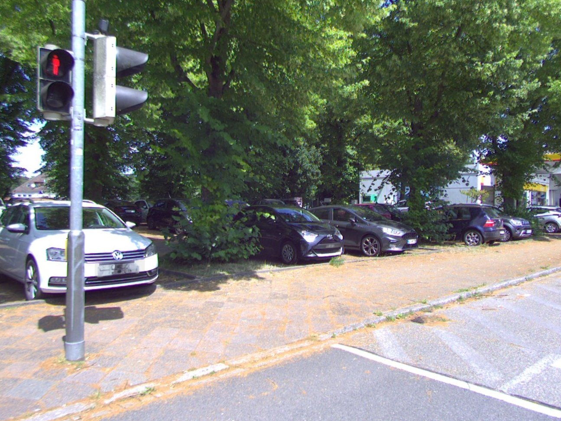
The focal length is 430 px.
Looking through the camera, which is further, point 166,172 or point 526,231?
point 526,231

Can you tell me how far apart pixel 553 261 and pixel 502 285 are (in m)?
4.42

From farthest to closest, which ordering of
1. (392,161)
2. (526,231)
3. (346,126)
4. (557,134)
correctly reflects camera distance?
(346,126) > (557,134) > (526,231) > (392,161)

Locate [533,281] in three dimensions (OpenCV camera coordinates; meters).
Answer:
(5.23, 1.41, 9.10)

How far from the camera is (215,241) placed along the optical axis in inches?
330

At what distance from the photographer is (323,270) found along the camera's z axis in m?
8.79

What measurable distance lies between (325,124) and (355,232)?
1981cm

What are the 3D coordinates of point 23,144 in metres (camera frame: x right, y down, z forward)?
(-20.57, -5.05, 33.61)

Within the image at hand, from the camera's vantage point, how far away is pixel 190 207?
28.4 ft

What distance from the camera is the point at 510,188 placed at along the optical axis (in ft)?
68.7

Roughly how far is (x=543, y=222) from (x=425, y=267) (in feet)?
60.3

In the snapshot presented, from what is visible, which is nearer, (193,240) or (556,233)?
(193,240)

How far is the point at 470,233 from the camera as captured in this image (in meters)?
15.5

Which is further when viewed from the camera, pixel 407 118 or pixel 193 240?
pixel 407 118

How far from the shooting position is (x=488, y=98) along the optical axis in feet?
40.9

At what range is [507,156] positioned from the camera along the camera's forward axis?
2065cm

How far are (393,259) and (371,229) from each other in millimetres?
1647

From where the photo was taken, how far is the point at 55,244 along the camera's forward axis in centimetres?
570

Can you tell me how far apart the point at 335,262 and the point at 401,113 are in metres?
6.40

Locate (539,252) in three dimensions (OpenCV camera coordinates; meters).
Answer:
(8.13, 1.25, 13.82)

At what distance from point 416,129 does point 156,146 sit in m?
10.3

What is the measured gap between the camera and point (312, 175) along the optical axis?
51.8m

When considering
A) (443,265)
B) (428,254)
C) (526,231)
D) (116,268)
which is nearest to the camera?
(116,268)
